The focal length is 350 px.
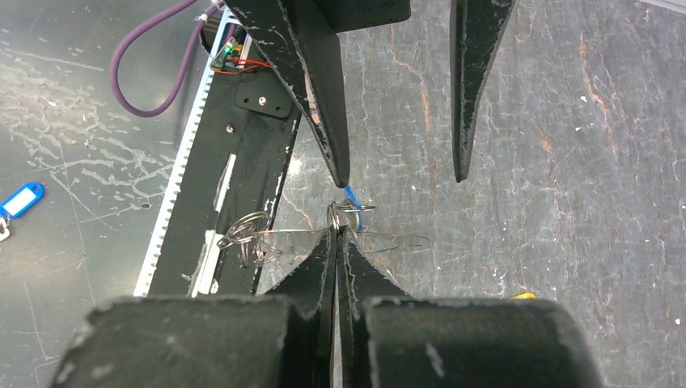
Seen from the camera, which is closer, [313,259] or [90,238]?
[313,259]

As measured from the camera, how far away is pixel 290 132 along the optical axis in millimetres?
439

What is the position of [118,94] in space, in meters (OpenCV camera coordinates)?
(-0.211, -0.095, 0.328)

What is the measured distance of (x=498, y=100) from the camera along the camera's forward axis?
1.568 ft

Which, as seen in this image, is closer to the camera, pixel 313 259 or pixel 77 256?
pixel 313 259

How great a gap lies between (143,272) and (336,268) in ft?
1.230

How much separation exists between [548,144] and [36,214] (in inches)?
25.24

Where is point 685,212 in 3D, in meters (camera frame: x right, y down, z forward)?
(0.482, 0.025, 0.486)

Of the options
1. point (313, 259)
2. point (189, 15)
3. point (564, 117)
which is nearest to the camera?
point (313, 259)

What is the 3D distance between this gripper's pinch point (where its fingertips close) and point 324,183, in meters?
0.289

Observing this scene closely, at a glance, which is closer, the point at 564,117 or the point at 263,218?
the point at 263,218

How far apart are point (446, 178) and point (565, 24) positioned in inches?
11.89

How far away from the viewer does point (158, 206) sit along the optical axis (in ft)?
1.336

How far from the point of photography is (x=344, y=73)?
1.505 feet

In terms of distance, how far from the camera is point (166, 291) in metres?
0.395

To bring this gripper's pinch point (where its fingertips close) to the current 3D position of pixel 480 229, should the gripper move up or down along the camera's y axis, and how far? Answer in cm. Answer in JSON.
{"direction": "down", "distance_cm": 2.7}

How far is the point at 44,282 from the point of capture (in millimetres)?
382

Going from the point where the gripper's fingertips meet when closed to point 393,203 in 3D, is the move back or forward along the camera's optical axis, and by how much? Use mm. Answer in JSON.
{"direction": "forward", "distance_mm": 292}

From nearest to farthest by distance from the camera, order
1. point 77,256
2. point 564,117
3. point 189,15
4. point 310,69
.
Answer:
point 310,69, point 77,256, point 189,15, point 564,117

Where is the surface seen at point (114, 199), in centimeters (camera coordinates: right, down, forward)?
(-26.3, 0.5, 40.2)

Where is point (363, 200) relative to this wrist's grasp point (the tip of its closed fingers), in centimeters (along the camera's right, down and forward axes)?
(2.9, -1.1, 28.9)

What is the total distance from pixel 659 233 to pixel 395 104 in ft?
1.330

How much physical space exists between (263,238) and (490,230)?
0.945ft

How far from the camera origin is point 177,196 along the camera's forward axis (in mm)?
410

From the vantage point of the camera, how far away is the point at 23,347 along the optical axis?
37.2 centimetres

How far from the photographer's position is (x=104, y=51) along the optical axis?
1.393ft

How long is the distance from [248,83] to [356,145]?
15.4 centimetres
